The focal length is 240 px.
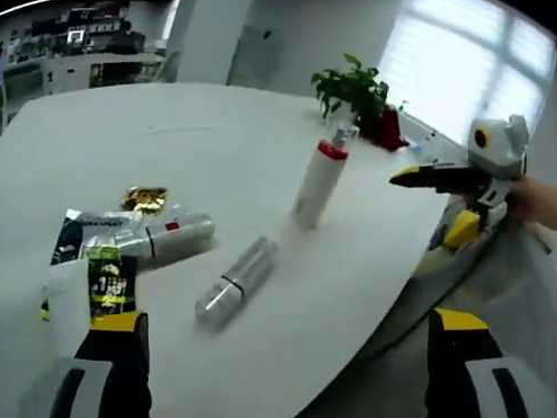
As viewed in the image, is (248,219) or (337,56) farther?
(337,56)

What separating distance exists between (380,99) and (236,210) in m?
0.91

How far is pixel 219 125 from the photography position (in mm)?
630

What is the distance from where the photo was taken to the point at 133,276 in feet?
0.71

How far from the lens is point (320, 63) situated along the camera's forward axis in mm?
2484

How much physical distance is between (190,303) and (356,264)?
9.38 inches

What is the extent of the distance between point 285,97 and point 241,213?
45.95 inches

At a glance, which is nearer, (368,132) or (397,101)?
(368,132)

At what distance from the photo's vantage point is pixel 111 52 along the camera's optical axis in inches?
77.67

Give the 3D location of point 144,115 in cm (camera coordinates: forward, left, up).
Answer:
(56.3, 38.2, 26.1)

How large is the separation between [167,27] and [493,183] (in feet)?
20.61

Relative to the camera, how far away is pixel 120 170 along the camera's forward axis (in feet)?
1.15

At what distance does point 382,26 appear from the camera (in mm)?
1859

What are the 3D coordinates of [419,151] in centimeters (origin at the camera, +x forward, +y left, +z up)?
(110.0, -75.4, 30.9)

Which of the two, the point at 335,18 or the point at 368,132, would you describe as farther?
the point at 335,18

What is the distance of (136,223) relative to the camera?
0.902 feet

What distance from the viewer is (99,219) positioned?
0.25 m

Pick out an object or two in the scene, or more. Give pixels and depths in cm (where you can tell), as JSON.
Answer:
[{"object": "gold packet", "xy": [144, 198], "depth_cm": 31.6}, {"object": "white pump bottle", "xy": [319, 180], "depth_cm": 33.1}, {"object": "white table", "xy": [93, 150], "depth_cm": 37.0}, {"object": "clear bottle", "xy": [234, 283]}, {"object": "potted plant", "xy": [356, 91], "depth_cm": 89.4}]
